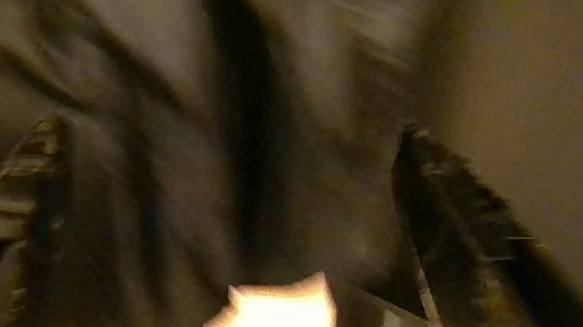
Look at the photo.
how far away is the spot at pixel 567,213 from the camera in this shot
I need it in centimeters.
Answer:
The spot at pixel 567,213 has a depth from the camera of 44.8 cm.
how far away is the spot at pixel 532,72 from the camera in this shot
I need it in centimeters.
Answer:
The spot at pixel 532,72 has a depth from the camera of 40.2 cm.
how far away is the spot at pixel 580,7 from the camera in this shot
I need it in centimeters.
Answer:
The spot at pixel 580,7 has a depth from the camera of 37.4 cm.
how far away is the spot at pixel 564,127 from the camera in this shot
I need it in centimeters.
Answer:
The spot at pixel 564,127 has a depth from the camera of 41.5 cm.
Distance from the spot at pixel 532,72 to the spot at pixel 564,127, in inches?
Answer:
The distance of the spot at pixel 564,127 from the spot at pixel 532,72 is about 1.7 in.
